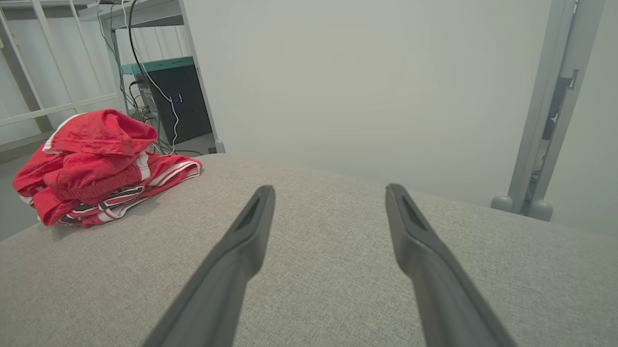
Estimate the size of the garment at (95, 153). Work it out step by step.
Physical size ≈ 14.8 cm
Edge pixels: (75, 115), (126, 209)
Size in the image = √((126 − 75)² + (209 − 115)²) = 107 px
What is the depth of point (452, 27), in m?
0.525
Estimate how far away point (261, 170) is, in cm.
49.8
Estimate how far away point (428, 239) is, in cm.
7.9
